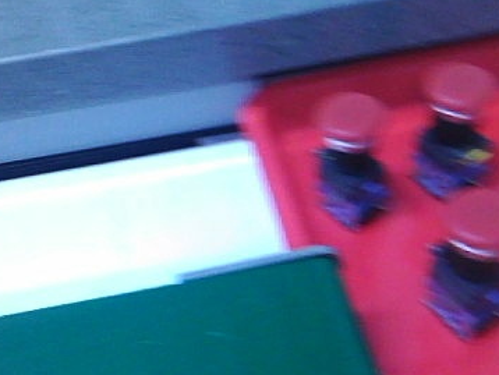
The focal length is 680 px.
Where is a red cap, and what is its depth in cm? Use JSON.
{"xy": [459, 88], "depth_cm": 38.1}
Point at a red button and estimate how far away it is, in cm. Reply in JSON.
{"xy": [351, 116], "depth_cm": 37.5}
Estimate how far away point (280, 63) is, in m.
0.44
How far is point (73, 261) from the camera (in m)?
0.43
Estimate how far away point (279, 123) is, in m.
0.47
